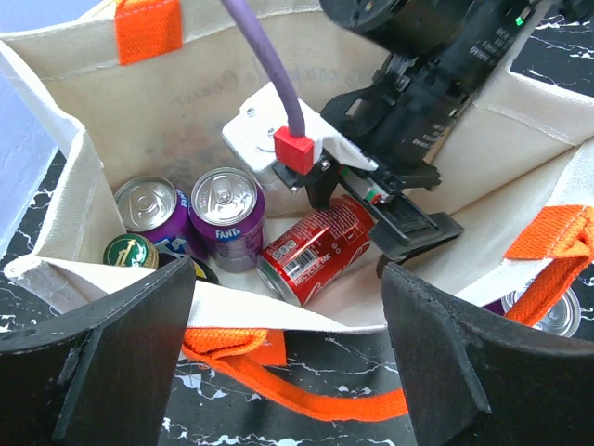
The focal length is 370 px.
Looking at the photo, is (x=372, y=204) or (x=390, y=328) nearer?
(x=390, y=328)

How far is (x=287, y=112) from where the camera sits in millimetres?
151

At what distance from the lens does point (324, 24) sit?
254mm

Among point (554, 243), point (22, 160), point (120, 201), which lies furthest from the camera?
point (22, 160)

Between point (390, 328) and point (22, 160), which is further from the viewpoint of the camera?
point (22, 160)

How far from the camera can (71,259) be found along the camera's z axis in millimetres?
156

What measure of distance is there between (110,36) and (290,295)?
0.235 meters

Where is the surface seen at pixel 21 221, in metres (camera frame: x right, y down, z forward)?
(-0.320, -0.005, 0.428)

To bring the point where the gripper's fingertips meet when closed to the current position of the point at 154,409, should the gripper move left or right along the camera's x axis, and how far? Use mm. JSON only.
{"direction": "left", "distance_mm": 40}

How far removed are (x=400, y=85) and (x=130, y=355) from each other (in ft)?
0.635

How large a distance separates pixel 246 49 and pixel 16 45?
133 millimetres

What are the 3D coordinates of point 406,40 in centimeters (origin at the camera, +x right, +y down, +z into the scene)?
(5.5, -8.7, 17.0)

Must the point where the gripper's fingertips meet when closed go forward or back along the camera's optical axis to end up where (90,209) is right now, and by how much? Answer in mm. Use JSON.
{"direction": "forward", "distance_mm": 21}

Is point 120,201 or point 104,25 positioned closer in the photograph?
point 104,25

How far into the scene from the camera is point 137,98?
239 millimetres

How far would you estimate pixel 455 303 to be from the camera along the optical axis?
0.323ft

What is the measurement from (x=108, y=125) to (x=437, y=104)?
0.212 metres

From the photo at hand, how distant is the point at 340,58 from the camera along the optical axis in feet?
0.909

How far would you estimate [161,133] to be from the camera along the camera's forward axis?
28.1cm

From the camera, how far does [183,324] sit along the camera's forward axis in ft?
0.450

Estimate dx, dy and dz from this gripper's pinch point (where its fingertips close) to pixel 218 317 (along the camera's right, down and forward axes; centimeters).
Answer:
(-2.7, 1.7, -0.5)

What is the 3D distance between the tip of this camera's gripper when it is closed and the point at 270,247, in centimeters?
19.0

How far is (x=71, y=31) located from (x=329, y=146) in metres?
0.145

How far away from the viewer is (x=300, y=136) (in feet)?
0.529

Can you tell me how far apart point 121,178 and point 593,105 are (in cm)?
32.4

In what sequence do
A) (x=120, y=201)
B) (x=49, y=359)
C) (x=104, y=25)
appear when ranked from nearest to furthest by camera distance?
(x=49, y=359)
(x=104, y=25)
(x=120, y=201)

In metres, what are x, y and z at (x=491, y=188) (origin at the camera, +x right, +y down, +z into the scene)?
(0.150, -0.028, 0.269)
